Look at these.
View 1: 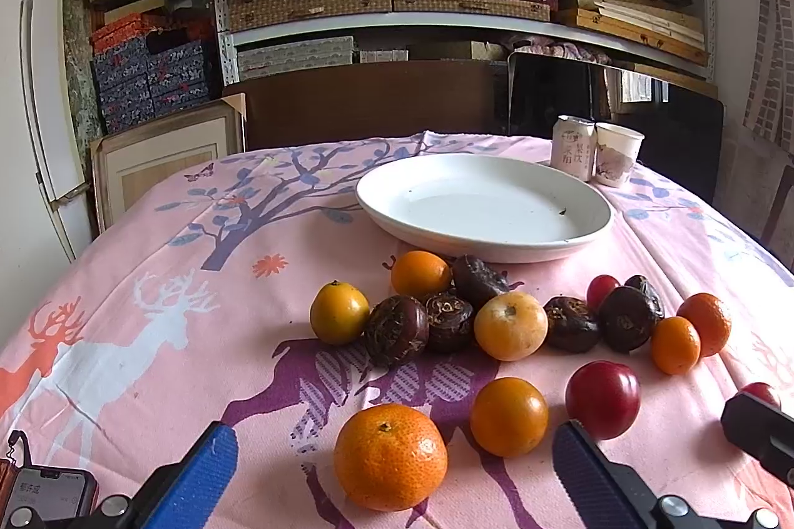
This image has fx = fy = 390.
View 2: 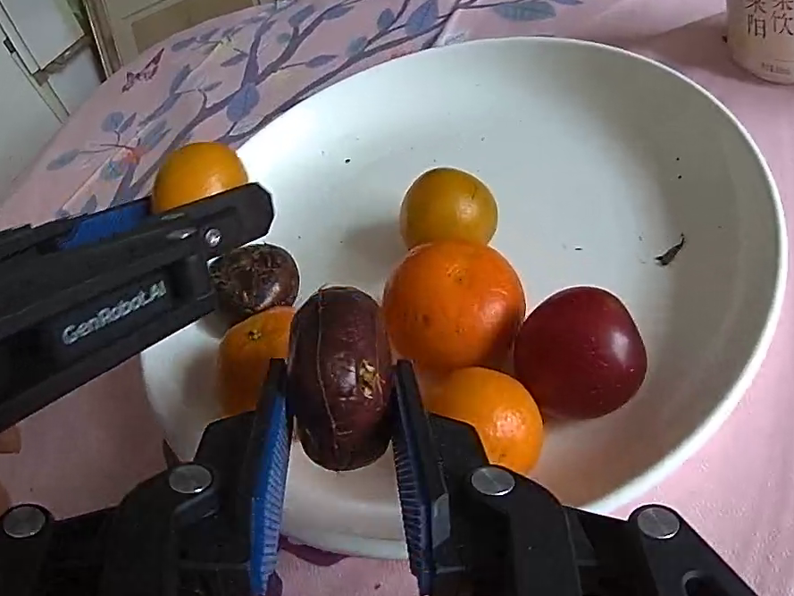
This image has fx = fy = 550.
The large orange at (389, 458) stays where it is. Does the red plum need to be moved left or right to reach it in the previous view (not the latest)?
Left.
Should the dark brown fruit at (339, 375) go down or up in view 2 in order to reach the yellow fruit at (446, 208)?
Up.
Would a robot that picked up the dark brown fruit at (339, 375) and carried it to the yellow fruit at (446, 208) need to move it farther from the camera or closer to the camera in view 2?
Farther.
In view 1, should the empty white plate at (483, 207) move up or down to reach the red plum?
Down.
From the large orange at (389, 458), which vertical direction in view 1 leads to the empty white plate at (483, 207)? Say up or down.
Up.
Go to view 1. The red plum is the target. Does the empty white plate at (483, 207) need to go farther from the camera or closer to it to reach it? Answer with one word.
Closer.
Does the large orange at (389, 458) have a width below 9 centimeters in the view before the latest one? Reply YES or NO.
YES.
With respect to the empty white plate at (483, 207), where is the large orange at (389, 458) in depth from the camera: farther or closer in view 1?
Closer.
